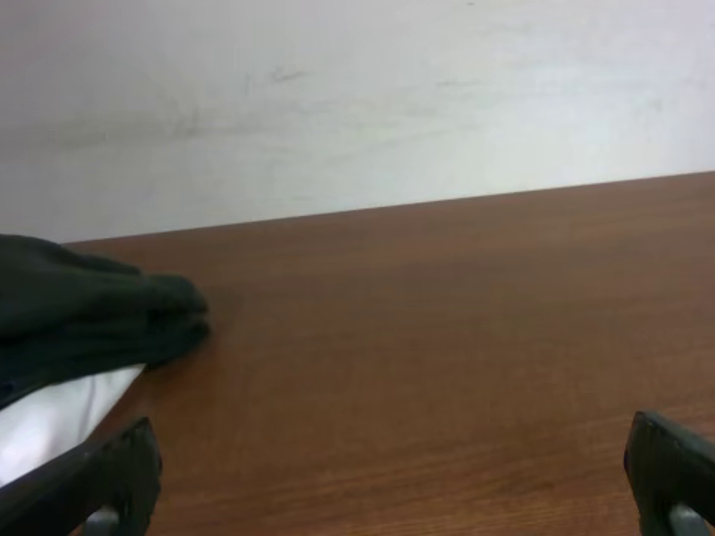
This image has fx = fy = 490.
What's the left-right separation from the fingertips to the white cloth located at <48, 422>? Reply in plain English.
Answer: The off-center distance of the white cloth located at <48, 422> from the gripper centerline is 20.6 cm to the left.
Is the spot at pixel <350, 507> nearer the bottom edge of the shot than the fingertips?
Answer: Yes.
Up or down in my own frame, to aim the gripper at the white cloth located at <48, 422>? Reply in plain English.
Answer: For pointing at the white cloth located at <48, 422>, the required vertical shift in gripper coordinates is down.
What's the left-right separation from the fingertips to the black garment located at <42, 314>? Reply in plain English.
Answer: The off-center distance of the black garment located at <42, 314> from the gripper centerline is 20.6 cm to the left.
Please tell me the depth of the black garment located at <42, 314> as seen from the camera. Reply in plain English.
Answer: The distance from the camera to the black garment located at <42, 314> is 27.9 cm.
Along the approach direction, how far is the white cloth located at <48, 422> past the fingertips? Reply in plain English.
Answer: In the gripper's forward direction, the gap from the tips to the white cloth located at <48, 422> measures 14.4 cm.
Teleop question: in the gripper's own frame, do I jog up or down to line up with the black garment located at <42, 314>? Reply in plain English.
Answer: For pointing at the black garment located at <42, 314>, the required vertical shift in gripper coordinates is down.
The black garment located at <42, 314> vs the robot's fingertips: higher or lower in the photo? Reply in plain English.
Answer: The black garment located at <42, 314> is higher in the photo.
